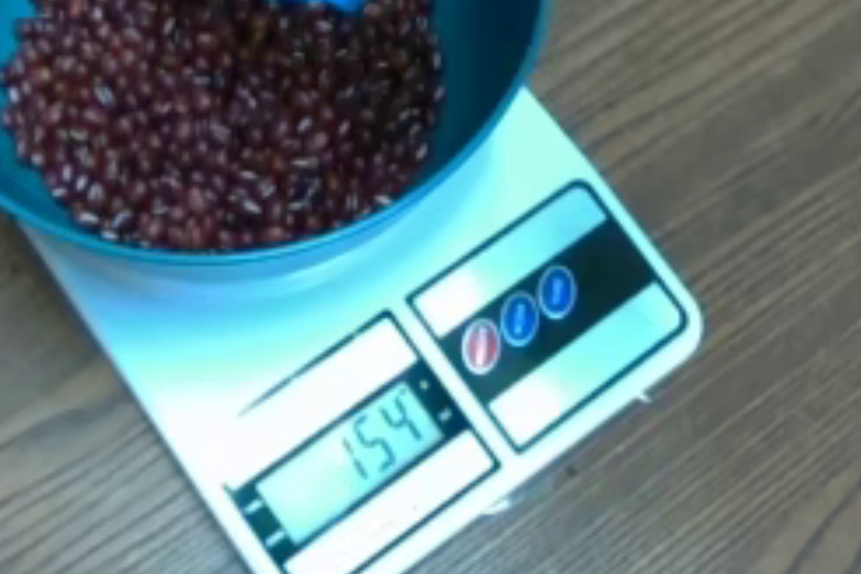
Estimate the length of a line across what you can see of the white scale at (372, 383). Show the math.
Actual size ≈ 15.0 cm
Opposite edges: (170, 441), (582, 158)
Apparent size = √((582 - 170)² + (441 - 158)²) = 500 px
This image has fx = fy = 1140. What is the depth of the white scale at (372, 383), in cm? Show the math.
Depth = focal length × actual size / apparent size = 1140 × 15.0 / 500 = 34.2 cm
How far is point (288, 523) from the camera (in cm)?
31.7
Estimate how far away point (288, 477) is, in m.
0.320
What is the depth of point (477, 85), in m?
0.310
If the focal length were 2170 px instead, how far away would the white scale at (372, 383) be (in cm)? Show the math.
Depth = focal length × actual size / apparent size = 2170 × 15.0 / 500 = 65.1 cm
